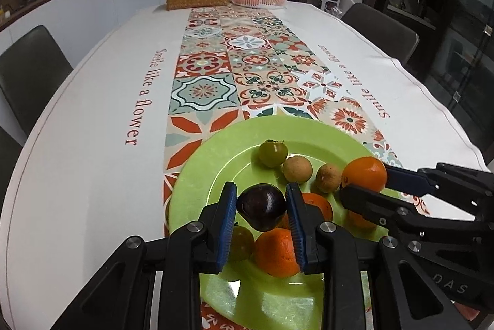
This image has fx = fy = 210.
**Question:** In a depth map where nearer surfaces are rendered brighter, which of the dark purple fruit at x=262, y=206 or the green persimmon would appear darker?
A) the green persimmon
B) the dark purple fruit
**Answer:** A

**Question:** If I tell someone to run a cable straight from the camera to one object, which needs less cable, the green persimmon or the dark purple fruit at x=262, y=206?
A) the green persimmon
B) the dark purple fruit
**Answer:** B

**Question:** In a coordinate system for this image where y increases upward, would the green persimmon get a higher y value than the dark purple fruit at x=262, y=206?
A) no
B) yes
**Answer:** B

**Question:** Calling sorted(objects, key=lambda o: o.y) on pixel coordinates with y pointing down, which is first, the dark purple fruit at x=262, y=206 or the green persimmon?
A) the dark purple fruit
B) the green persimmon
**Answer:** B

